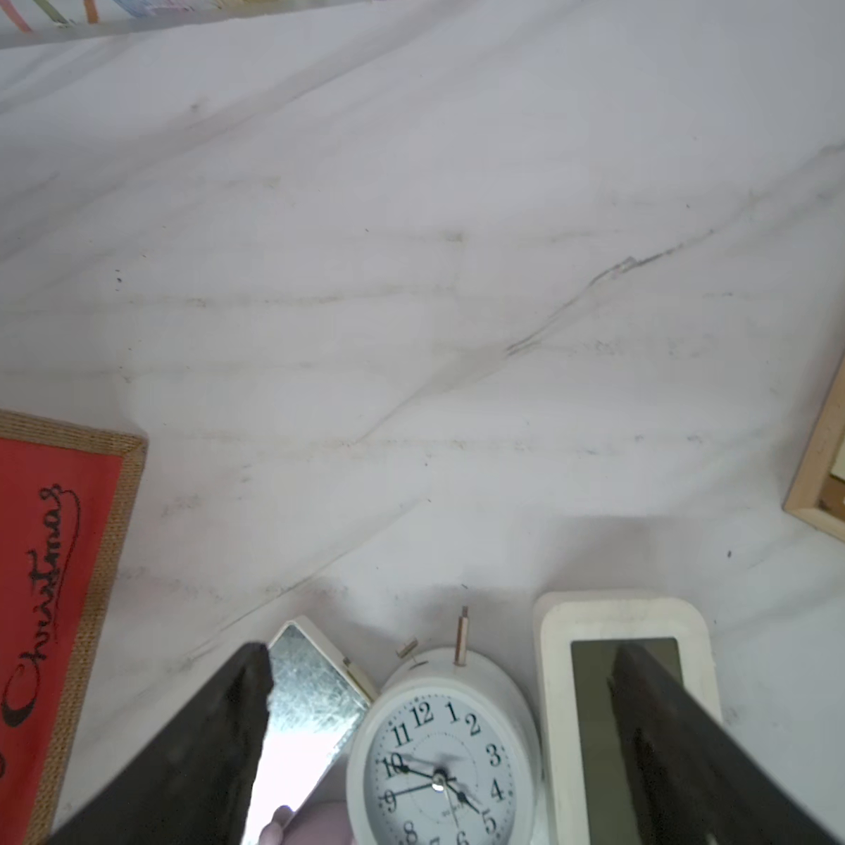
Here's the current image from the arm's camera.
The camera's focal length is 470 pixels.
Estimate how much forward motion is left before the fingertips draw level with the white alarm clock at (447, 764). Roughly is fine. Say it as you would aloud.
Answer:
Six centimetres
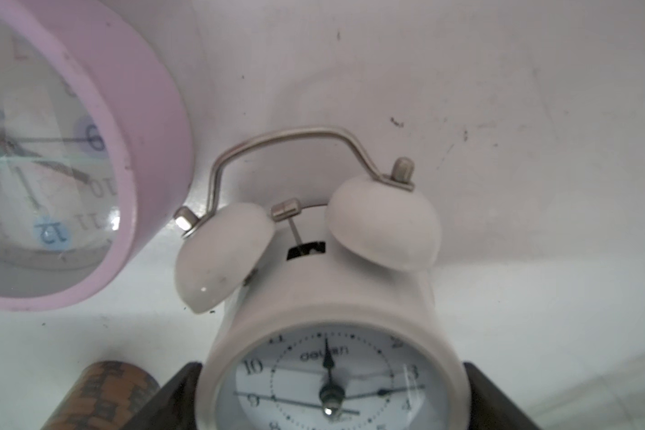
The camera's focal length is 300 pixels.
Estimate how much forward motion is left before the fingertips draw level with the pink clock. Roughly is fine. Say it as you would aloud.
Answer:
Two centimetres
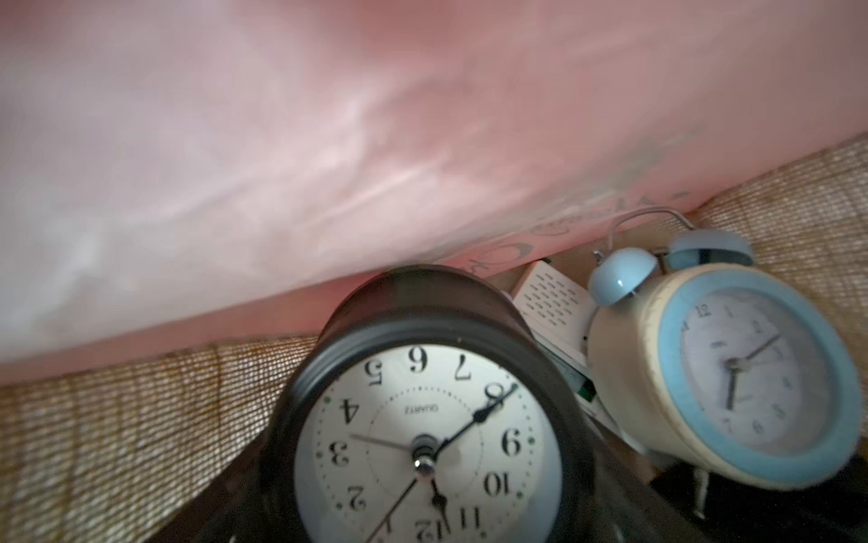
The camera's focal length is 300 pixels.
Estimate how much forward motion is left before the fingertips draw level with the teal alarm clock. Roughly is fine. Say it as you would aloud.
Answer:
Three centimetres
